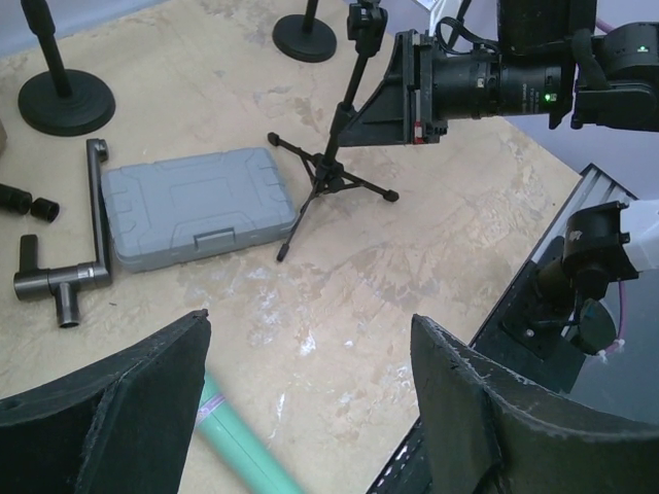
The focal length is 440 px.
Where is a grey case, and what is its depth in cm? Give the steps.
Pixel: (198, 206)
Edges: (110, 224), (286, 185)
Size in the image = √((286 − 110)² + (224 − 185)²) = 180 px
Real size ≈ 19.5 cm
Depth = focal length × real size ÷ size in the image = 440 × 19.5 ÷ 180 = 47.7 cm
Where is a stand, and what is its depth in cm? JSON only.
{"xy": [332, 180], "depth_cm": 53.3}
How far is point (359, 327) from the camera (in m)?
0.51
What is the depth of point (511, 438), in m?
0.07
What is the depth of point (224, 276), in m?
0.51
